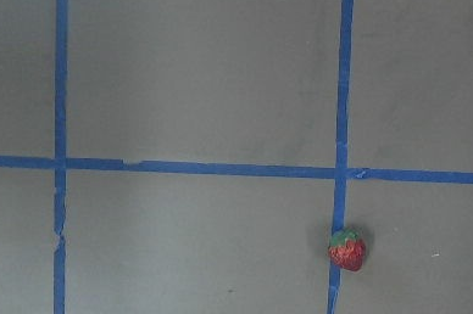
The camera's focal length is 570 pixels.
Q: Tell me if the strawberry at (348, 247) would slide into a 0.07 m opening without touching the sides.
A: yes
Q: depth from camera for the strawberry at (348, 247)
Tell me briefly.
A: Estimated at 0.472 m.
